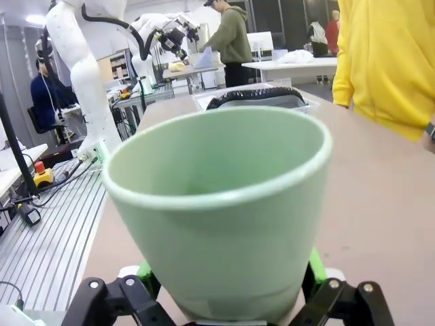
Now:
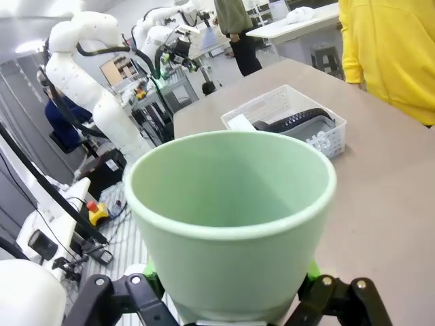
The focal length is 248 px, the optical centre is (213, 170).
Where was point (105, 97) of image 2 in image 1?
[89, 57]
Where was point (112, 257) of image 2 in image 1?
[40, 219]
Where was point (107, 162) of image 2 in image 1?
[72, 150]
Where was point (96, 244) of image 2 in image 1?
[29, 203]
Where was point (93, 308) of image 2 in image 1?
on the gripper
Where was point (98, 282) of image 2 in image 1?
on the gripper
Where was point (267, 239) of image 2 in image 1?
on the gripper
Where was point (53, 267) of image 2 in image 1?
out of view
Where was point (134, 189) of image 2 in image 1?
on the gripper
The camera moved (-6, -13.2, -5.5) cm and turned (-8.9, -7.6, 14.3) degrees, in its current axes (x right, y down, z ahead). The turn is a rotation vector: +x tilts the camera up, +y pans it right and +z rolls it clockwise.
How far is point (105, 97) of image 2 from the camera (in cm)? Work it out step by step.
Same point in image 1: (89, 57)
Lens distortion: too large to triangulate
Depth: about 75.7 cm
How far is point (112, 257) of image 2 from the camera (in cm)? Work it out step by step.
Same point in image 1: (40, 219)
Lens distortion: too large to triangulate
Depth: about 76.8 cm
